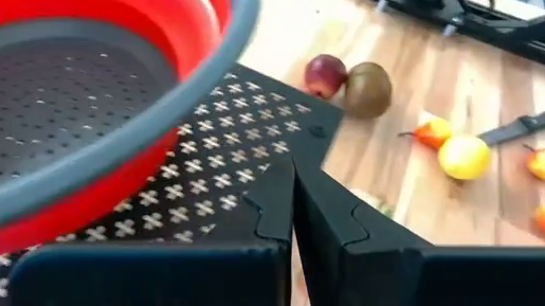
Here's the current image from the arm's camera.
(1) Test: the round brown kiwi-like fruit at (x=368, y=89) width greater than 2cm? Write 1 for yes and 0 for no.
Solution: 1
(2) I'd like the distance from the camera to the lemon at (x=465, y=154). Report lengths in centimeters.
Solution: 33.2cm
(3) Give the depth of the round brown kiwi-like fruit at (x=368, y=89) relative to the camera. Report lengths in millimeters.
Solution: 366mm
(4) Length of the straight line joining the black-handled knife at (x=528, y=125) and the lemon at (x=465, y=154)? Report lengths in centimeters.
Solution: 14.6cm
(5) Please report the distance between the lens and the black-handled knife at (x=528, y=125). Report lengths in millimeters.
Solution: 407mm
